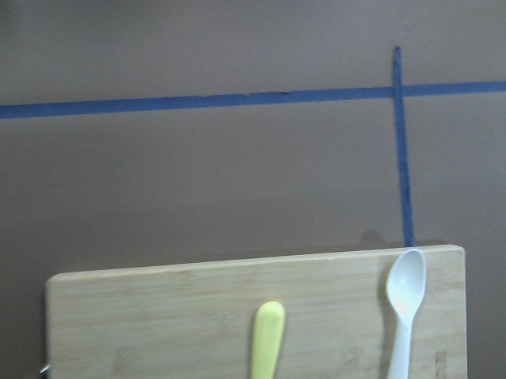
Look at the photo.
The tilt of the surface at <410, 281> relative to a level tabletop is 7 degrees.
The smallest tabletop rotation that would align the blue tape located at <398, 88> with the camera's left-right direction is 85 degrees.
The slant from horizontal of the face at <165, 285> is 1 degree.
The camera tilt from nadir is 9 degrees.
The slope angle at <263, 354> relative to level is 10 degrees.
